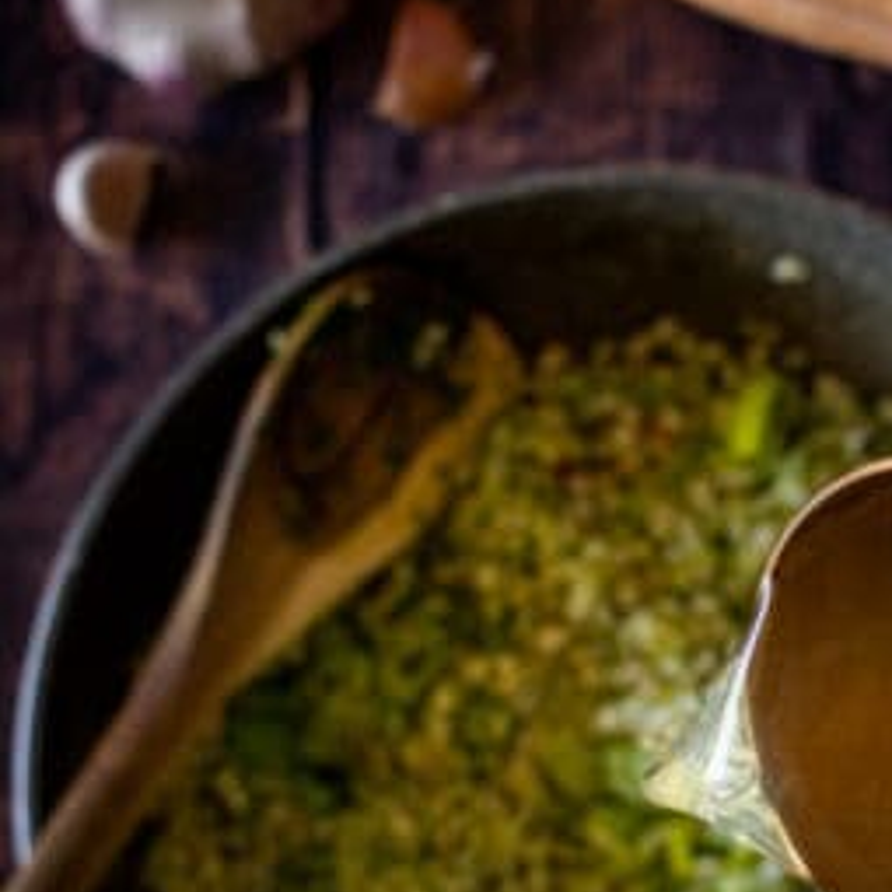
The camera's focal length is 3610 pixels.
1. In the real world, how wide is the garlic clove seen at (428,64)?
2 cm
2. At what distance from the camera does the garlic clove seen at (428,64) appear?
79 cm
